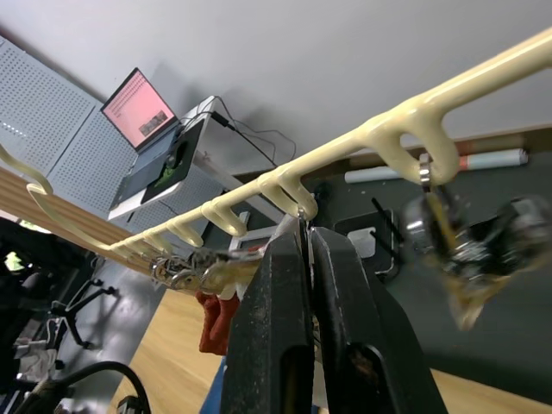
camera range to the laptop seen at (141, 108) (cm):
125.8
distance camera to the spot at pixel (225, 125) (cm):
112.1
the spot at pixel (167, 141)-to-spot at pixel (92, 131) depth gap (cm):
34.4
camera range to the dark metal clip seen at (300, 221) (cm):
9.5
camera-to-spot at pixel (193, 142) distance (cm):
105.0
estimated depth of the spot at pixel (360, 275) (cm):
7.2
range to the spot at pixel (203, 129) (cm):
106.4
